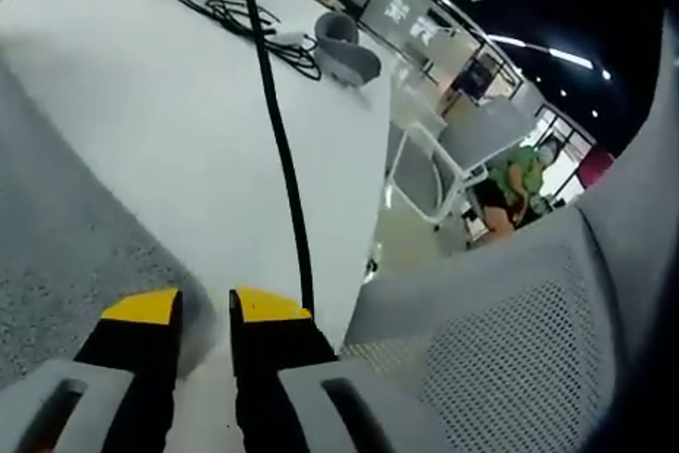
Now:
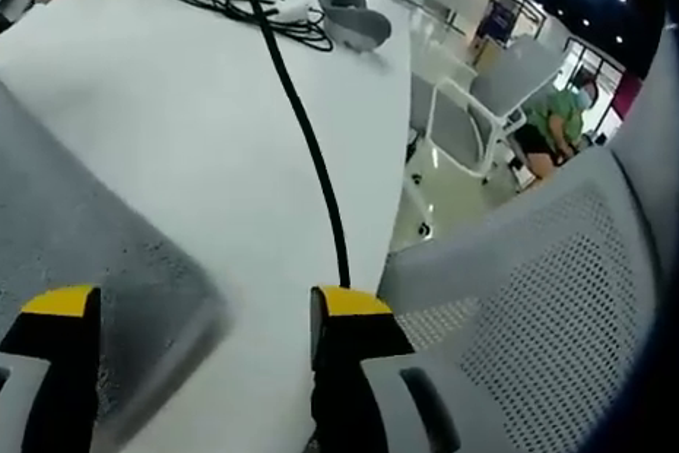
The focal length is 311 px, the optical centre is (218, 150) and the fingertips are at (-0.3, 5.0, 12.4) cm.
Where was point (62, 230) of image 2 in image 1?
[46, 219]
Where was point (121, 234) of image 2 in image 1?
[111, 233]
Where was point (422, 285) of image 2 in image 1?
[390, 317]
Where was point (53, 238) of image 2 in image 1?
[36, 227]
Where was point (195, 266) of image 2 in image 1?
[187, 276]
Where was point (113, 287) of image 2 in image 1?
[101, 290]
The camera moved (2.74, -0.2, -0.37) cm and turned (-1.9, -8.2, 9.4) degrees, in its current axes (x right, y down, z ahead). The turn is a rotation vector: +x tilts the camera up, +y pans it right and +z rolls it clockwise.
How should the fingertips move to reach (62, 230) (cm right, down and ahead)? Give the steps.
Match in image 1: (46, 219)
Lens distortion: significant, but it mostly cancels in the depth
Corrected for the turn = (46, 219) rotated by (1.9, 8.2, -9.4) degrees = (113, 226)
Parallax in x = 113 − 62 = 51 px
Pixels from centre = 113 − 218 = -105 px
Depth = (focal length × move right − pixels from centre × move ahead) / parallax = (311 × 2.74 − (-105) × (-0.37)) / 51 = (852.14 − 38.85) / 51 = 813.29 / 51 = 15.9 cm
Right of the camera ≈ -9.0 cm
Down from the camera ≈ 4.6 cm
Offset = (right, down, depth) − fingertips = (-9.0, 4.6, 15.9) − (-0.3, 5.0, 12.4) = (-8.7, -0.4, 3.5) cm
Between the fingers? no
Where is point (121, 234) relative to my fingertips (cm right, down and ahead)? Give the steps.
Match in image 1: (111, 233)
Lens distortion: small
Corrected for the turn = (111, 233) rotated by (1.9, 8.2, -9.4) degrees = (173, 231)
Parallax in x = 173 − 121 = 52 px
Pixels from centre = 173 − 218 = -45 px
Depth = (focal length × move right − pixels from centre × move ahead) / parallax = (311 × 2.74 − (-45) × (-0.37)) / 52 = (852.14 − 16.65) / 52 = 835.49 / 52 = 16.1 cm
Right of the camera ≈ -5.3 cm
Down from the camera ≈ 4.6 cm
Offset = (right, down, depth) − fingertips = (-5.3, 4.6, 16.1) − (-0.3, 5.0, 12.4) = (-5.0, -0.4, 3.7) cm
Between the fingers? no
